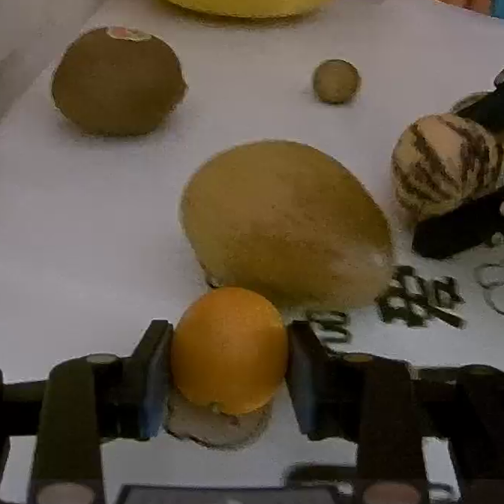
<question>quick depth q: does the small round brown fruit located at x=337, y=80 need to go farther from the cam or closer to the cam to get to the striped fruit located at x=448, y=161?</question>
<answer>Closer</answer>
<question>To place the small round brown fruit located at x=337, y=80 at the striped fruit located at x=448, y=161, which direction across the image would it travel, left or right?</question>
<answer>Right</answer>
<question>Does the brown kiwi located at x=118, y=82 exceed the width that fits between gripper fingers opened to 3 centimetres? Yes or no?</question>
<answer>Yes</answer>
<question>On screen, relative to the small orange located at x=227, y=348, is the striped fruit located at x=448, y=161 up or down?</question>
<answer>Up</answer>
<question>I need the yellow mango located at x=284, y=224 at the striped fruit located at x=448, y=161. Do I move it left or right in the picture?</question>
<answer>Right</answer>
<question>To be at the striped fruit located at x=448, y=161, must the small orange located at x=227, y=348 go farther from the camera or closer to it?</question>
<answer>Farther</answer>
